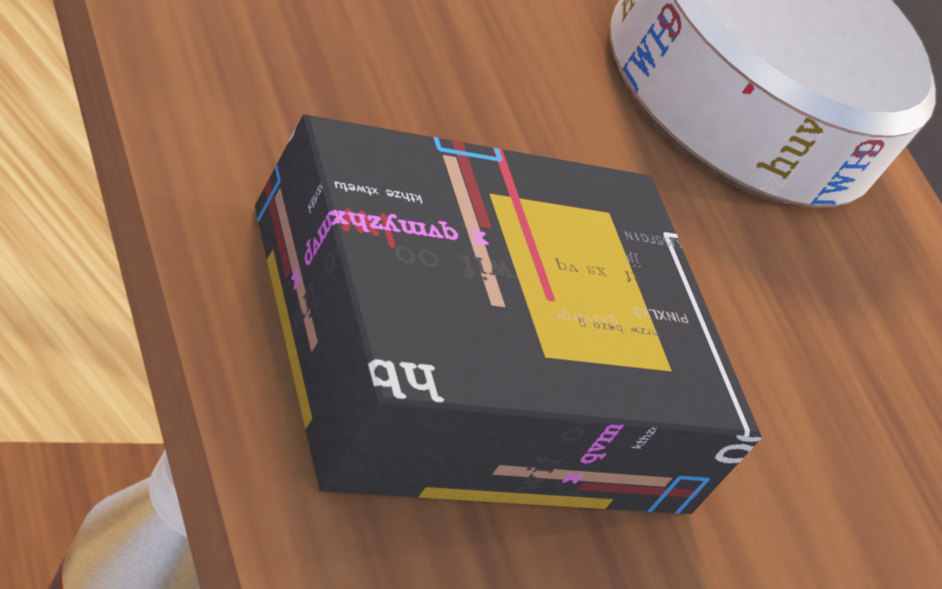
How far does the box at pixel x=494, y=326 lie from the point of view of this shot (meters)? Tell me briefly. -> About 0.326 metres from the camera.
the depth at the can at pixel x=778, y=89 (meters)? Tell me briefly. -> Depth: 0.426 metres.
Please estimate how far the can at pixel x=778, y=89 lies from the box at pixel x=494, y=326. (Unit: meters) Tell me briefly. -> They're about 0.135 metres apart.
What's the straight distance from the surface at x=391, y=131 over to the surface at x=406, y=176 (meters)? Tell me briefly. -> Close to 0.013 metres.
